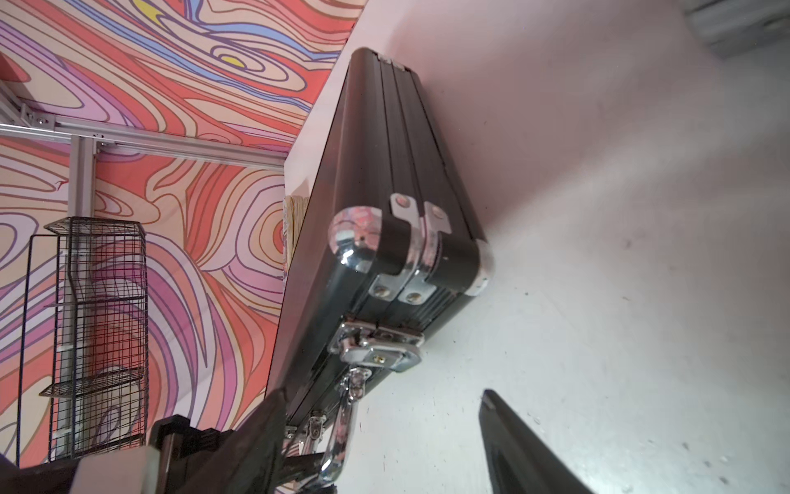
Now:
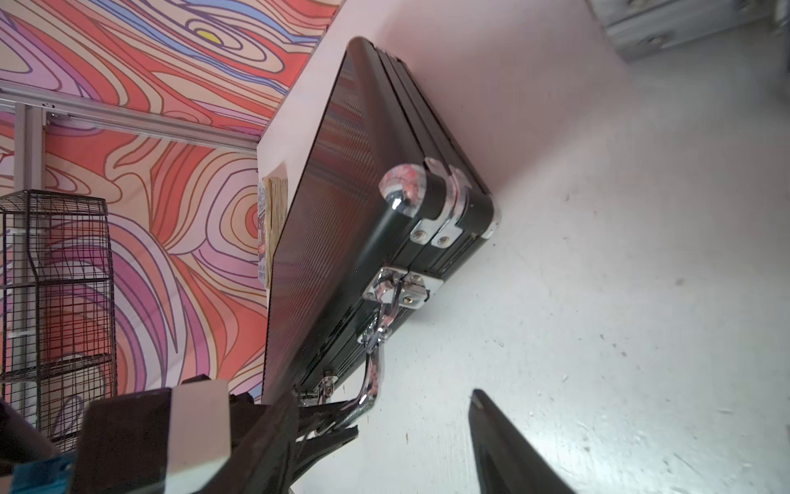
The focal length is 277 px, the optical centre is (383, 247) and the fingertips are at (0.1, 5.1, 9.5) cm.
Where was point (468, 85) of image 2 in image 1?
[490, 95]
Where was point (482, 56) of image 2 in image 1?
[507, 59]
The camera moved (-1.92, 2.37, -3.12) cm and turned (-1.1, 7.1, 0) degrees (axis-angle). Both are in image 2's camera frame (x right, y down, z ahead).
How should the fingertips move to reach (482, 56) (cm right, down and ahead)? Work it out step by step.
Same point in image 1: (507, 59)
Lens distortion: small
Corrected for the turn = (507, 59) rotated by (1.1, -7.1, 0) degrees = (469, 60)
Shift in x = 469 − 482 = -13 px
Pixels from centre = 469 − 383 = 86 px
Depth = (focal length × move right − pixels from centre × move ahead) ÷ shift = (277 × (-1.92) − 86 × (-3.12)) ÷ (-13) = (-531.84 − (-268.32)) ÷ (-13) = -263.52 ÷ (-13) = 20.3 cm
Right of the camera ≈ 7.3 cm
Down from the camera ≈ -13.1 cm
Offset = (right, down, depth) − fingertips = (7.3, -13.1, 20.3) − (0.1, 5.1, 9.5) = (7.2, -18.2, 10.8) cm
Is that point where the fingertips would close? no
